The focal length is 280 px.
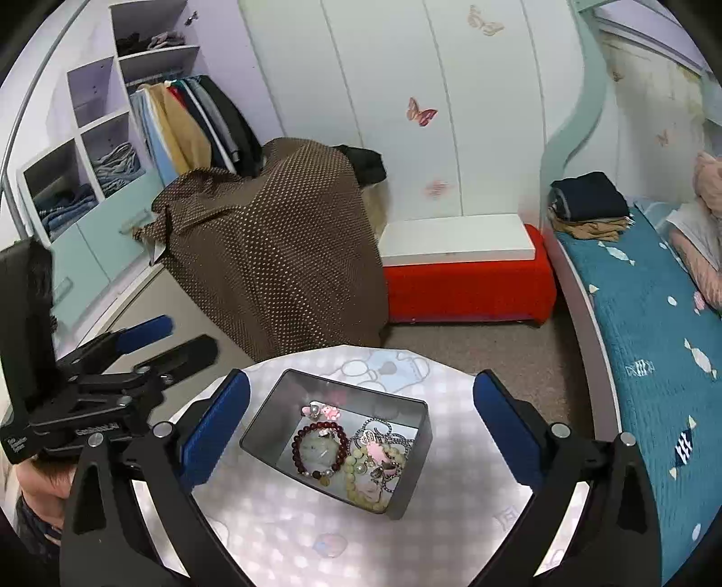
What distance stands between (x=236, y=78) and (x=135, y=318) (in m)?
1.086

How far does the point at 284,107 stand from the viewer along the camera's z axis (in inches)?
40.06

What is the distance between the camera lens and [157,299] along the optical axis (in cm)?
71.5

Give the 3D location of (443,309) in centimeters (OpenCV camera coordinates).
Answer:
(34.3, 6.2, 111.4)

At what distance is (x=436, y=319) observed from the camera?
3.814ft

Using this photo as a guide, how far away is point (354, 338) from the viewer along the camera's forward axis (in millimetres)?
874

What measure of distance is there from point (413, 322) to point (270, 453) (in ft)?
3.393

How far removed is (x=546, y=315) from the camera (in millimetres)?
983

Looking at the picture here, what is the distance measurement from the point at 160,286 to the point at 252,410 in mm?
677

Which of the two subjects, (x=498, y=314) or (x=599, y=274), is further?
(x=498, y=314)

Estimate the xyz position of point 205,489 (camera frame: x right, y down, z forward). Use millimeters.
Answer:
(-182, 229, 229)

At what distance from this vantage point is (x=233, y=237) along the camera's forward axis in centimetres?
59.7

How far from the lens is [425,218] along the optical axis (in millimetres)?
1247

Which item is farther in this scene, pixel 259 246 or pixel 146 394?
pixel 259 246

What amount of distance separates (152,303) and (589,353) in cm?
130.8

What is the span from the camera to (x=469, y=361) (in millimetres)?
1052

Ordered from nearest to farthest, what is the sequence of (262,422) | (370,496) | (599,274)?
(370,496) → (262,422) → (599,274)

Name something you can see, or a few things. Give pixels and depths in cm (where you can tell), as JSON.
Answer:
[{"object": "teal cover", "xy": [641, 325]}, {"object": "round table", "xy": [451, 452], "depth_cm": 21.7}, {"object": "dark red bead bracelet", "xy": [321, 449]}, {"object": "silver chain", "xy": [386, 437]}, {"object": "pink charm", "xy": [330, 411], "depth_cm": 28.1}, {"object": "grey metal tray", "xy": [266, 420], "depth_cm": 23.6}]
